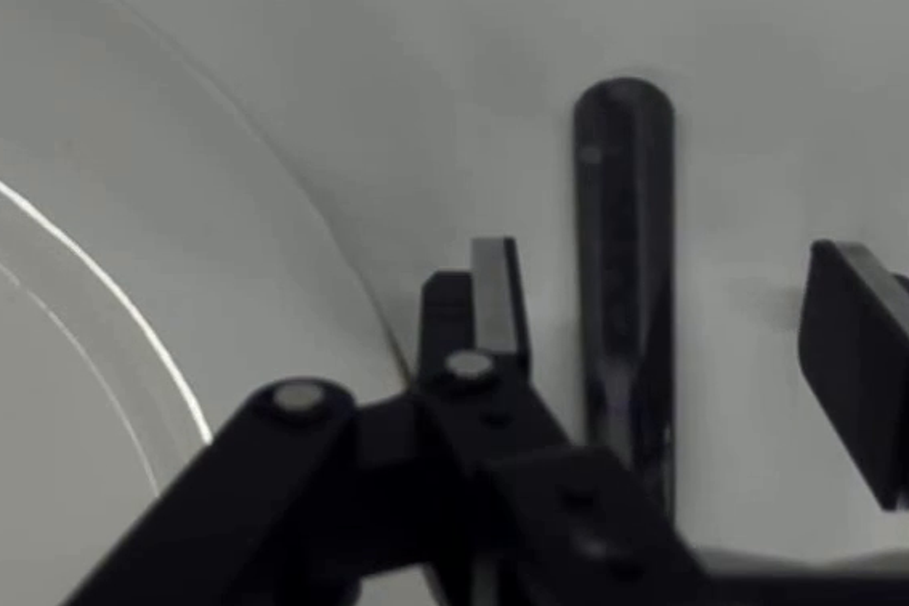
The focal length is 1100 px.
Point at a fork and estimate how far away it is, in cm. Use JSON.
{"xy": [627, 242], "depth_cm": 17.3}
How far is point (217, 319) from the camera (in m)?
0.174
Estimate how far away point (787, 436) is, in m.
0.171
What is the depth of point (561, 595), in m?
0.082
